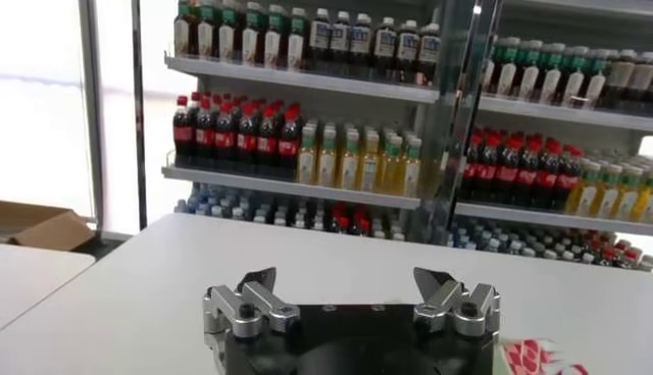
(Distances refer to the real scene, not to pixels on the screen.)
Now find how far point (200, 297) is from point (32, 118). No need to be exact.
204 cm.
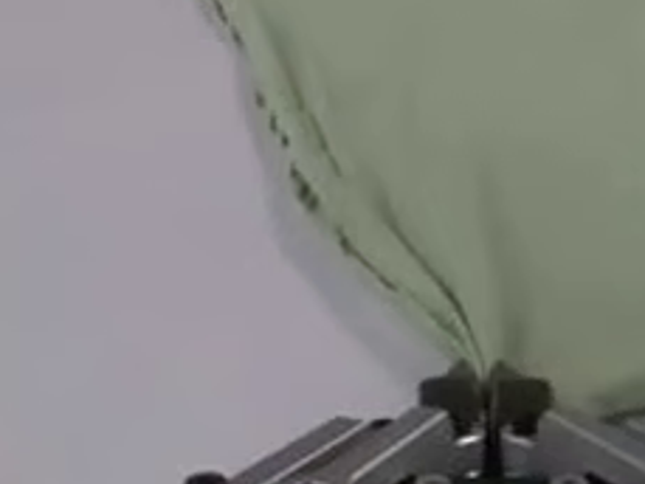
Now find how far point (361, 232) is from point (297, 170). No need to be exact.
4 cm.
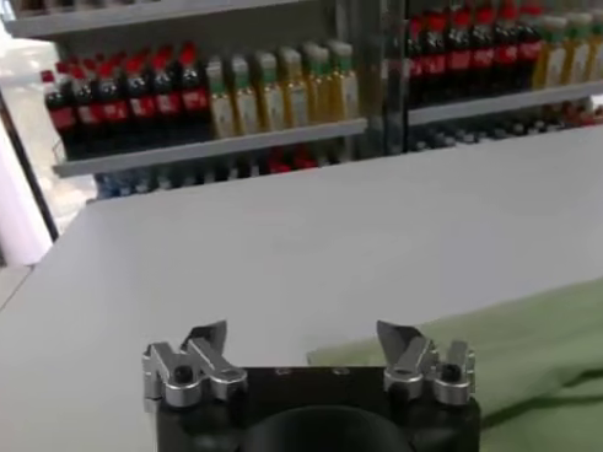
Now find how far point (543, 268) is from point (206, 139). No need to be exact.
94 cm.
